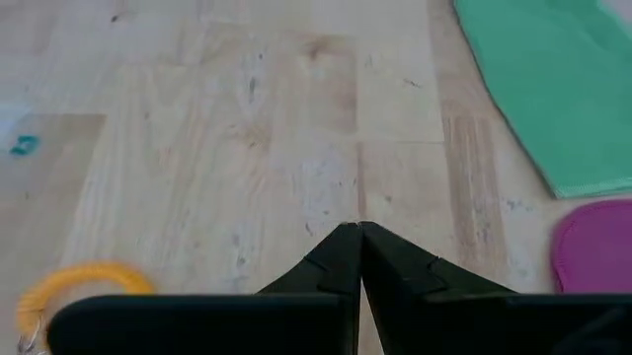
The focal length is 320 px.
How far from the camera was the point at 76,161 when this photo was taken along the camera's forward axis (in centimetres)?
16.7

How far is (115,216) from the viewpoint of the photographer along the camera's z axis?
0.157 metres

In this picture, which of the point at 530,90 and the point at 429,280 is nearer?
the point at 429,280

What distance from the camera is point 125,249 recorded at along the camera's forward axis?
151mm

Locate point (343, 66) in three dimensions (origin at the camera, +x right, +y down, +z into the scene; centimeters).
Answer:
(1.4, -6.8, 18.8)

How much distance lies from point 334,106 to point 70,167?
0.470 ft

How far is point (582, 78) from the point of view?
184mm

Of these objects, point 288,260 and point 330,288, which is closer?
point 330,288

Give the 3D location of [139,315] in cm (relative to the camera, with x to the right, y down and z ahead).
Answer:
(-2.2, 1.6, 3.8)

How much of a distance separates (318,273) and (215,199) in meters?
0.106

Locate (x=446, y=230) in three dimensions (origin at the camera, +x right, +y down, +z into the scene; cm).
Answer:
(6.2, 2.3, 15.5)

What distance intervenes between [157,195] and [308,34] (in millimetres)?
129

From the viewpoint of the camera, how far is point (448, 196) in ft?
0.526

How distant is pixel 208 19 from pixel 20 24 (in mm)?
118

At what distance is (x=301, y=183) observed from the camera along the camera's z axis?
16.3cm

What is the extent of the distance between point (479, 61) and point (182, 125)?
0.175 meters

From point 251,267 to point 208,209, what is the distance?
0.119ft

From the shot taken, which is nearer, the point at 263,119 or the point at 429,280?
the point at 429,280

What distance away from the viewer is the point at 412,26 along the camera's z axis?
0.652ft

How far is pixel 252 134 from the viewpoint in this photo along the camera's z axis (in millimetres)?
172

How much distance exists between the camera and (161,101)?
18.0cm
